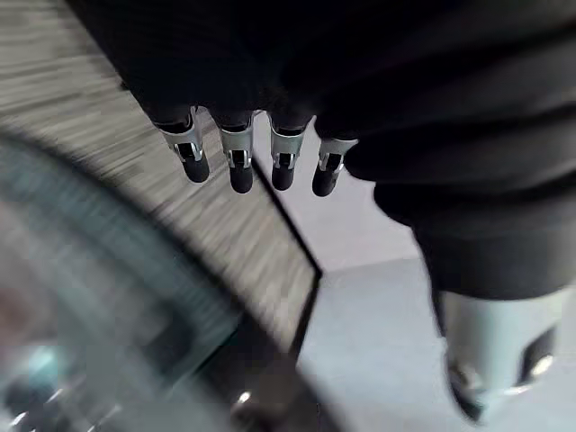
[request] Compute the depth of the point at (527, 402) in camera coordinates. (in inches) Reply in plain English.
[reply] In camera coordinates, the point at (527, 402) has a depth of 27.3in.
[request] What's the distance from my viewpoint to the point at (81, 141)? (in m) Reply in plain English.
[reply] From the lens, the point at (81, 141) is about 0.705m away.
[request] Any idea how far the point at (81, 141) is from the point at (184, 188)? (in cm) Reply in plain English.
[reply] distance from the point at (81, 141) to the point at (184, 188) is roughly 32.0cm
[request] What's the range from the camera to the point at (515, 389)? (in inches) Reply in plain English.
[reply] Relative to the camera, the point at (515, 389) sits at a depth of 5.1in.
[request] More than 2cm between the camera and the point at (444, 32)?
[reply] Yes
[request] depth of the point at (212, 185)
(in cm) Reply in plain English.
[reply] Along the camera's viewing axis, the point at (212, 185) is 110.5cm out.
